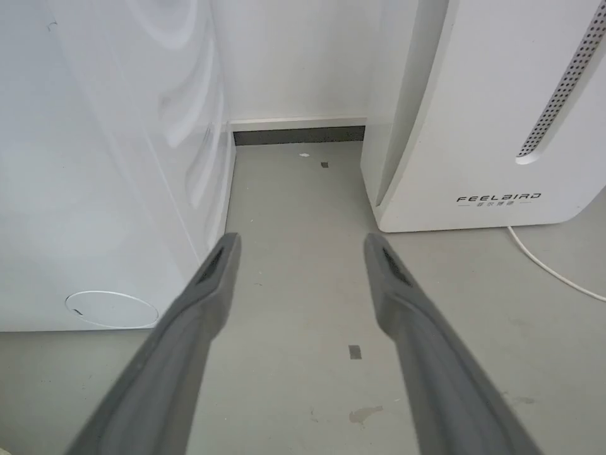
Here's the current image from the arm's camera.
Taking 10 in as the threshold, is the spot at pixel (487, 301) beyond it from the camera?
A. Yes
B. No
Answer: A.
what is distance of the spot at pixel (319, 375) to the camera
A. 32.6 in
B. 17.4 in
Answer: B.
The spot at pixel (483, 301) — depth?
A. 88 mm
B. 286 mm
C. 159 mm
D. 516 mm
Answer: D.
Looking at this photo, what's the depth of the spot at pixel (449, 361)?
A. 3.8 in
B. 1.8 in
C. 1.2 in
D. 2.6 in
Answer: D.
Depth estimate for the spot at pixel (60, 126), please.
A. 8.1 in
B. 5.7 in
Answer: A.
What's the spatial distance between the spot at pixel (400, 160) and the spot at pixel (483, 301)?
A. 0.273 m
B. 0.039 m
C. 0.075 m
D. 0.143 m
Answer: A.
